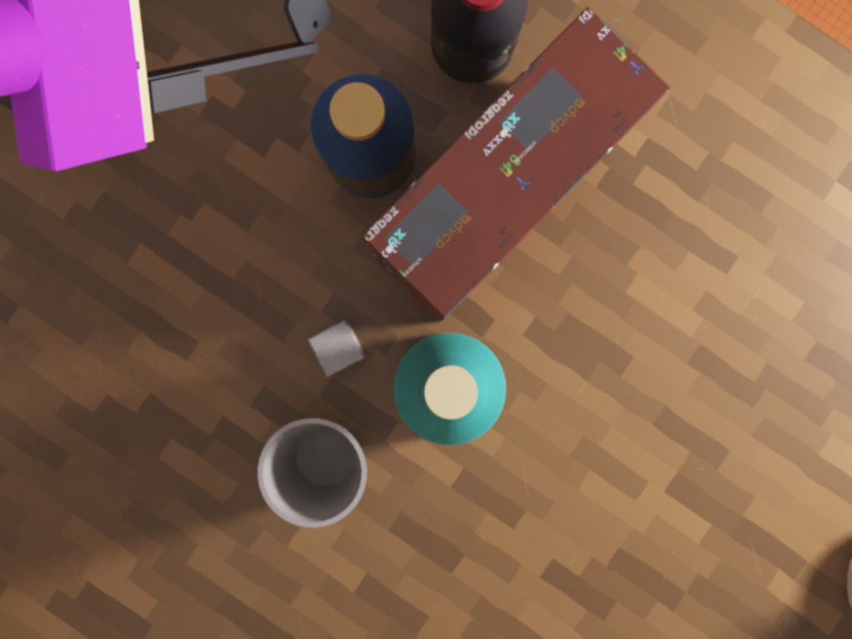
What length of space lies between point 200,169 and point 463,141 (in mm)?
280

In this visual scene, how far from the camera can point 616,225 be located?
876mm

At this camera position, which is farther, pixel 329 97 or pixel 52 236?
pixel 52 236

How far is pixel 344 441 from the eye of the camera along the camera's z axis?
2.857ft

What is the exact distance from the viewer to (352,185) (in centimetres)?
81.5

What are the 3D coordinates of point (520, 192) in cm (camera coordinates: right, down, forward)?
(4.9, -6.5, 65.8)

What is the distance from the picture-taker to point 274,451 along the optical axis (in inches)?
31.03

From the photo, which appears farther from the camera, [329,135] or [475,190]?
[329,135]

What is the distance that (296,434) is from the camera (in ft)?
2.719

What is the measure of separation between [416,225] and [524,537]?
0.992 ft

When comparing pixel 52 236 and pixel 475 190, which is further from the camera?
pixel 52 236

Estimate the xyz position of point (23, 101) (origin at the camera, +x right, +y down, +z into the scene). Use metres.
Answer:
(-0.177, -0.096, 0.562)

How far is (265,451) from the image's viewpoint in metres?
0.767

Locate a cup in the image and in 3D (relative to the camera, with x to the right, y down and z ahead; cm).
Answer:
(312, 473), at (-7.7, 10.5, 87.1)

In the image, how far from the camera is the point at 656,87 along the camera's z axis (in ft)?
2.160

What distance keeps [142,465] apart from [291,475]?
0.363 ft

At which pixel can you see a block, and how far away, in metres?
(336,348), 0.847 metres

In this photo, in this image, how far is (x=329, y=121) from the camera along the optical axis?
2.396 ft

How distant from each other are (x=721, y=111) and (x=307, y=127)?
0.285 m
